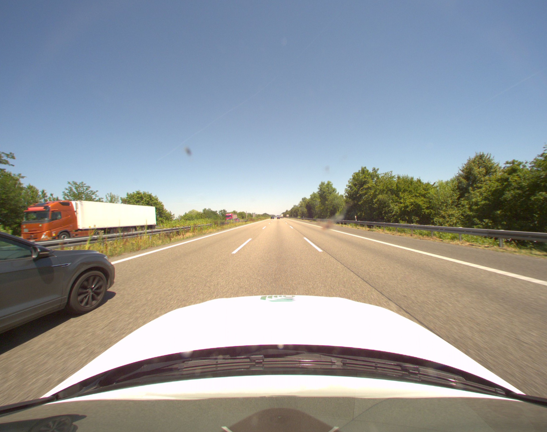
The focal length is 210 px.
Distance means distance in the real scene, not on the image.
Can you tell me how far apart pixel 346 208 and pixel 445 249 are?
3358 cm

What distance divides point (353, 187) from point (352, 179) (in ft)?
6.24

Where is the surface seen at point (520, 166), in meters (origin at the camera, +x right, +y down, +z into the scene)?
(17.08, -3.38, 14.76)

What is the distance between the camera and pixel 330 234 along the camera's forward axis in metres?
16.6

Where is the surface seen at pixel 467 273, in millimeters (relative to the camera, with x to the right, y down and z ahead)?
(4810, 1403, 5310)

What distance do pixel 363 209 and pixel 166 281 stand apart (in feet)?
93.5

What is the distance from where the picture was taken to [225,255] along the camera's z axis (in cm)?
856

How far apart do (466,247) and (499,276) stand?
5.10 meters

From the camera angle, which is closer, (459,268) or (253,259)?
(459,268)

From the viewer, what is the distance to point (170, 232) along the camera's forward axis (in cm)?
1672

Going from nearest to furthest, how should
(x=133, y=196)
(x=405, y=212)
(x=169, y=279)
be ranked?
(x=169, y=279), (x=405, y=212), (x=133, y=196)

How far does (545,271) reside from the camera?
211 inches

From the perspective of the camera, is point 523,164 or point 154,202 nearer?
point 523,164

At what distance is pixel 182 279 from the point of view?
5.33 metres

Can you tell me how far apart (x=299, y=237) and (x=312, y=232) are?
15.2ft

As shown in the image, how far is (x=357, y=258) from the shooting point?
745cm

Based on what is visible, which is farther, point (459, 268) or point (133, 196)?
point (133, 196)

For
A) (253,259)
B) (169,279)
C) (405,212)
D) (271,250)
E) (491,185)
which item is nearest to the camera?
(169,279)

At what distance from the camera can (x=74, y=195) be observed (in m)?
37.1

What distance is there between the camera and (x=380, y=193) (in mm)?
24741

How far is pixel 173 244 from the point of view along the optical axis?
40.2 feet

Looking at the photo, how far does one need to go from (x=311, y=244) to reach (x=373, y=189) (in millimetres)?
17575

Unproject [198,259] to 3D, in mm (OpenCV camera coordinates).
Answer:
(-2734, 1549, 7763)
